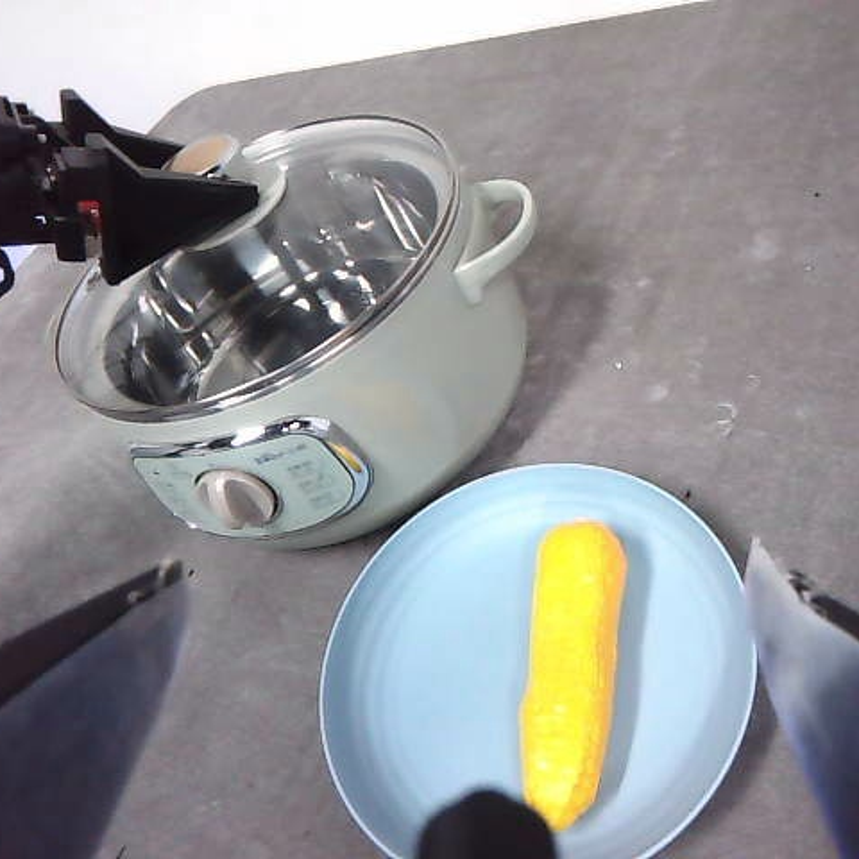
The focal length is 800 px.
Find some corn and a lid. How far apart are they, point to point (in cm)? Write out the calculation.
Corn: pixel (580, 564), depth ≈ 35.9 cm
Lid: pixel (242, 308), depth ≈ 53.1 cm
Gap across the image ≈ 24.3 cm
Depth gap = 53.1 − 35.9 = 17.2 cm
Total distance = √(gap across the image² + depth gap²) = √(24.3² + 17.2²) = 29.8 cm
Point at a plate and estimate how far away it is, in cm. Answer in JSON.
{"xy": [426, 657], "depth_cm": 39.8}
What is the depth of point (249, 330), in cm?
53.3
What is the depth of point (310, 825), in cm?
36.8
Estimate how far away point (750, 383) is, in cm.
44.4
